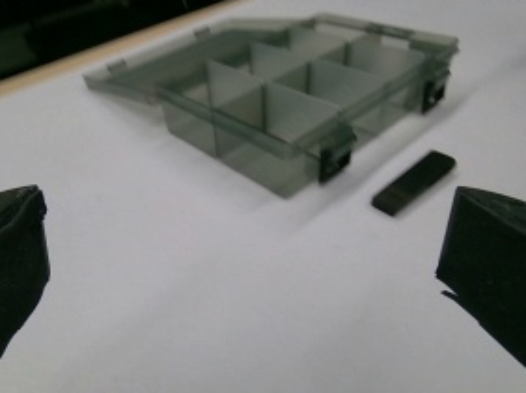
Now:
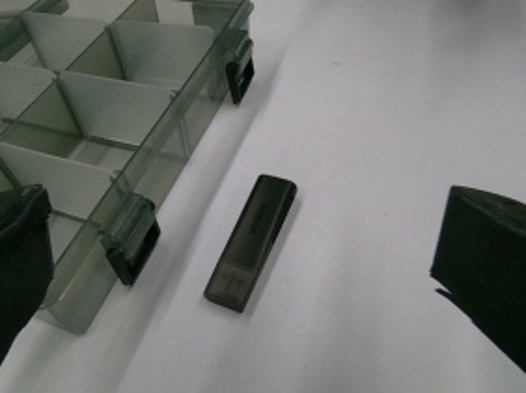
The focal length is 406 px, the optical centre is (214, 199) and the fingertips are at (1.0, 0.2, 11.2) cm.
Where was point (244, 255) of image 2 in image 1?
[407, 186]
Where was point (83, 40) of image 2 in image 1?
[327, 47]
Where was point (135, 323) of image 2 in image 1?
[320, 204]
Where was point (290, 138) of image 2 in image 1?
[459, 141]
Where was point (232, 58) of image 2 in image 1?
[431, 78]
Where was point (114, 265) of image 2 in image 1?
[323, 160]
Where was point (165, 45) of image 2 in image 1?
[382, 61]
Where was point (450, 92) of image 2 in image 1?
out of view
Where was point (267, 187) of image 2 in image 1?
[435, 159]
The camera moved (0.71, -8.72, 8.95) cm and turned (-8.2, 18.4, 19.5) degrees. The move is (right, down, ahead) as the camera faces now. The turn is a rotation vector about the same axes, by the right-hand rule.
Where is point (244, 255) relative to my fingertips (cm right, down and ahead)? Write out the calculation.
Match in image 1: (407, 186)
Lens distortion: small
Corrected for the turn = (407, 186) rotated by (8.2, -18.4, -19.5) degrees = (245, 93)
Disparity in y = 93 − 255 = -162 px
Pixels from centre = 93 − 199 = -106 px
Depth = (focal length × move down − pixels from centre × move ahead) / disparity = (406 × (-8.72) − (-106) × 8.95) / (-162) = (-3540.32 − (-948.7)) / (-162) = -2591.62 / (-162) = 16.0 cm
Right of the camera = (x − centre x) × depth / focal length = (244 − 214) × 16.0 / 406 = 1.2 cm
Down from the camera = (y − centre y) × depth / focal length = (255 − 199) × 16.0 / 406 = 2.2 cm
From the fingertips = (right, down, depth) − fingertips = (1.2, 2.2, 16.0) − (1.0, 0.2, 11.2) = (0.2, 2.0, 4.8) cm
Would the fingertips close on that exact spot? no
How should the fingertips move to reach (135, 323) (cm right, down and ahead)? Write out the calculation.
Match in image 1: (320, 204)
Lens distortion: small
Corrected for the turn = (320, 204) rotated by (8.2, -18.4, -19.5) degrees = (176, 134)
Disparity in y = 134 − 323 = -189 px
Pixels from centre = 134 − 199 = -65 px
Depth = (focal length × move down − pixels from centre × move ahead) / disparity = (406 × (-8.72) − (-65) × 8.95) / (-189) = (-3540.32 − (-581.75)) / (-189) = -2958.57 / (-189) = 15.7 cm
Right of the camera = (x − centre x) × depth / focal length = (135 − 214) × 15.7 / 406 = -3.1 cm
Down from the camera = (y − centre y) × depth / focal length = (323 − 199) × 15.7 / 406 = 4.8 cm
From the fingertips = (right, down, depth) − fingertips = (-3.1, 4.8, 15.7) − (1.0, 0.2, 11.2) = (-4.1, 4.6, 4.5) cm
Would the fingertips close on that exact spot? no
